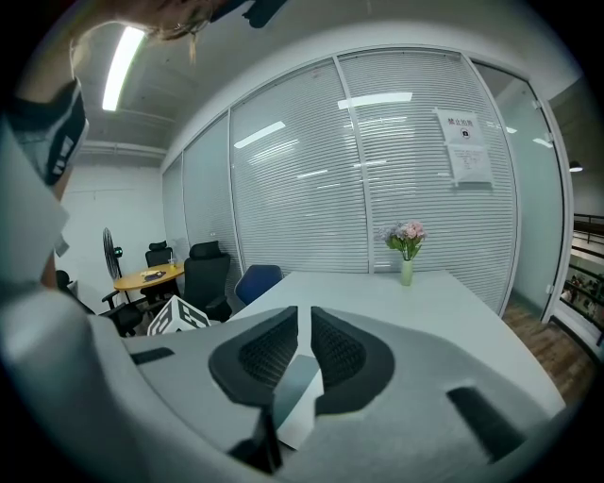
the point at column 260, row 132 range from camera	39.2 inches
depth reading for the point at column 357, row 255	33.8 inches
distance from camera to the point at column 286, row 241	41.1 inches
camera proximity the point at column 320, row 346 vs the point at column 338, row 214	the point at column 320, row 346
